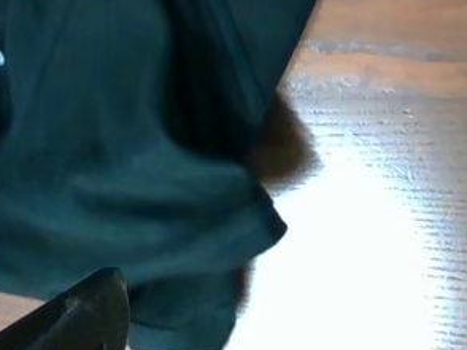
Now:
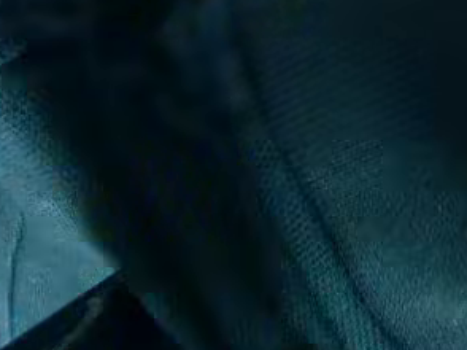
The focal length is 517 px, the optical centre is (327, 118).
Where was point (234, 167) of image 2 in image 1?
out of view
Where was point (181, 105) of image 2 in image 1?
out of view
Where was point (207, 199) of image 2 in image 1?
out of view
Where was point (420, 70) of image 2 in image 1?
out of view
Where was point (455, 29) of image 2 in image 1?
out of view
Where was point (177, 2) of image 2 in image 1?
out of view
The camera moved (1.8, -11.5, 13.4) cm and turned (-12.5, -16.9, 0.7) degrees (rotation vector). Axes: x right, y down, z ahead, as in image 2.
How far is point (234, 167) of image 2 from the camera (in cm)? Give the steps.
In image 1: out of view, so can't triangulate
Estimated depth ~ 7.8 cm
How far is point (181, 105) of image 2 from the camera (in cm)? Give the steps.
In image 1: out of view, so can't triangulate
Estimated depth ~ 8.1 cm
